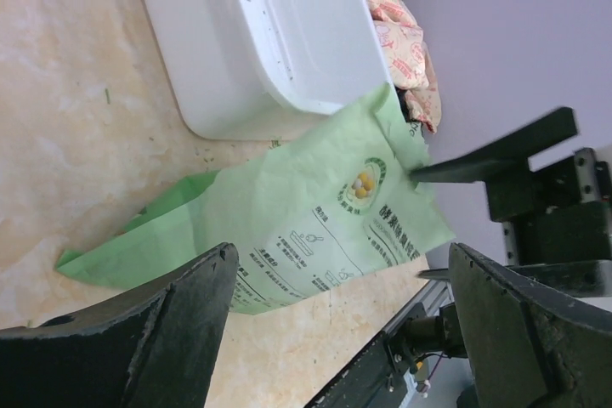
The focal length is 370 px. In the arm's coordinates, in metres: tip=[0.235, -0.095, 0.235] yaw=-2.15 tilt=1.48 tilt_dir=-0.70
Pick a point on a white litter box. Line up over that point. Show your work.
White litter box: pixel (249, 37)
Where the gripper would land: (95, 327)
Gap right in the image ≈ -0.016 m (measured in the arm's xy plane; from this camera angle, the point appears right of the landing spot)
Gap up in the image ≈ 0.193 m
Image right, in the arm's axes = (cos(yaw), sin(yaw)) = (cos(-2.15), sin(-2.15)) = (-0.547, -0.837)
Image up, in the arm's axes = (-sin(yaw), cos(yaw)) = (0.837, -0.547)
Move = gap right × image right + gap up × image up = -0.016 × (-0.547, -0.837) + 0.193 × (0.837, -0.547) = (0.170, -0.092) m
Goal = tip + move = (0.235, -0.095) + (0.170, -0.092) = (0.405, -0.187) m
Length of the move = √(0.170² + (-0.092)²) = 0.193 m
Lined up before the move (within 0.02 m)? 0.193 ≥ 0.02, so no
